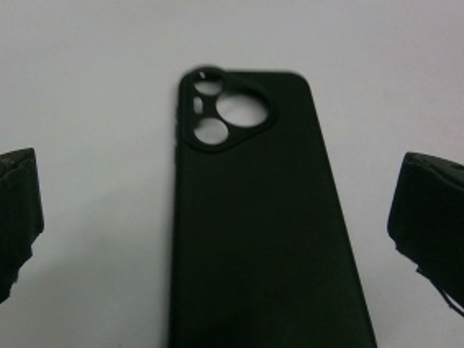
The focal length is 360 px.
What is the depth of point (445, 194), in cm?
7.4
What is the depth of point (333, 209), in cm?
15.5
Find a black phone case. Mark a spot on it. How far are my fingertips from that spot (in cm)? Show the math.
Where the fingertips would meet: at (212, 175), depth ≈ 11.4 cm
Black phone case: at (268, 294), depth ≈ 12.2 cm
Forward = object depth − fingertip depth = 12.2 − 11.4 = 0.8 cm
Right of the fingertips ≈ 2.0 cm
Down from the fingertips ≈ 4.2 cm
Straight-line distance = √(forward² + right² + down²) = √(0.8² + 2.0² + 4.2²) = 4.7 cm
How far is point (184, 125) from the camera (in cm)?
18.1
